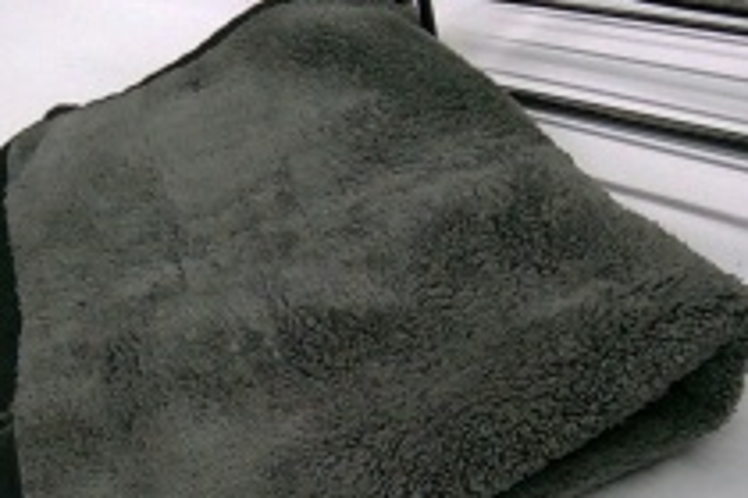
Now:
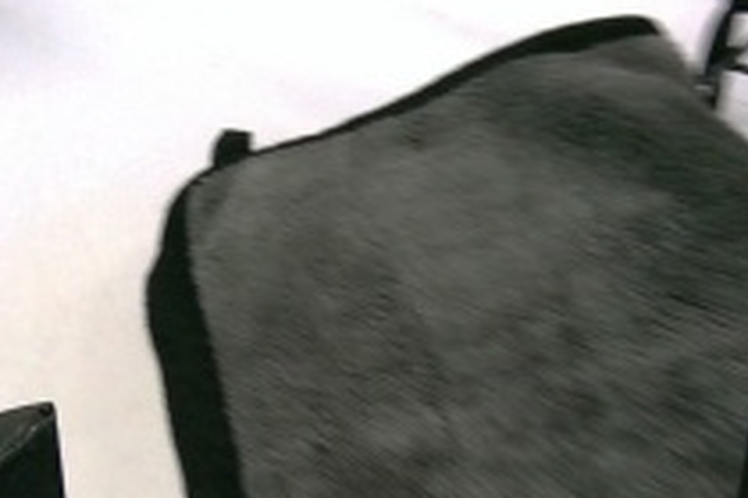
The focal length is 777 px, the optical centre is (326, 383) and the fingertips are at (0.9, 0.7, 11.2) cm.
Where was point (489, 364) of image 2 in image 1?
[220, 226]
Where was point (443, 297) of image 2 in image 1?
[192, 186]
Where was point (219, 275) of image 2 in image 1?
[22, 197]
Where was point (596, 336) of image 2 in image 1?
[304, 195]
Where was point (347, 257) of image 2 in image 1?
[122, 170]
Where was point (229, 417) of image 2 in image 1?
[18, 294]
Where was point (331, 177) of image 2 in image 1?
[122, 118]
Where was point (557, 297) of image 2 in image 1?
[279, 173]
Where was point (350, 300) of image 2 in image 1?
[121, 198]
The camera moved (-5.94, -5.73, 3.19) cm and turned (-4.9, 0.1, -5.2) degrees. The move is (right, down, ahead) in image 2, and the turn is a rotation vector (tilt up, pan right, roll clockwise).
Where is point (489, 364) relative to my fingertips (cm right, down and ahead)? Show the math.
Match in image 1: (220, 226)
Lens distortion: small
Corrected for the turn = (220, 226) rotated by (4.9, -0.1, 5.2) degrees = (234, 146)
Disparity in x = 234 - 489 = -255 px
Pixels from centre = 234 - 326 = -92 px
Depth = (focal length · move right - pixels from centre · move ahead) / disparity = (777 · (-5.94) - (-92) · 3.19) / (-255) = (-4615.38 - (-293.48)) / (-255) = -4321.9 / (-255) = 16.9 cm
Right of the camera = (x - centre x) · depth / focal length = (489 - 326) · 16.9 / 777 = 3.5 cm
Down from the camera = (y - centre y) · depth / focal length = (364 - 383) · 16.9 / 777 = -0.4 cm
Offset = (right, down, depth) - fingertips = (3.5, -0.4, 16.9) - (0.9, 0.7, 11.2) = (2.6, -1.1, 5.7) cm
If I closed now, would that point be between the fingertips? no
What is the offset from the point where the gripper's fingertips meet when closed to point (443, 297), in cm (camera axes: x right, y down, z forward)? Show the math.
Match in image 1: (192, 186)
Lens distortion: small
Corrected for the turn = (192, 186) rotated by (4.9, -0.1, 5.2) degrees = (209, 102)
Disparity in x = 209 - 443 = -234 px
Pixels from centre = 209 - 326 = -117 px
Depth = (focal length · move right - pixels from centre · move ahead) / disparity = (777 · (-5.94) - (-117) · 3.19) / (-234) = (-4615.38 - (-373.23)) / (-234) = -4242.15 / (-234) = 18.1 cm
Right of the camera = (x - centre x) · depth / focal length = (443 - 326) · 18.1 / 777 = 2.7 cm
Down from the camera = (y - centre y) · depth / focal length = (297 - 383) · 18.1 / 777 = -2.0 cm
Offset = (right, down, depth) - fingertips = (2.7, -2.0, 18.1) - (0.9, 0.7, 11.2) = (1.8, -2.7, 6.9) cm
If I closed now, would that point be between the fingertips? no
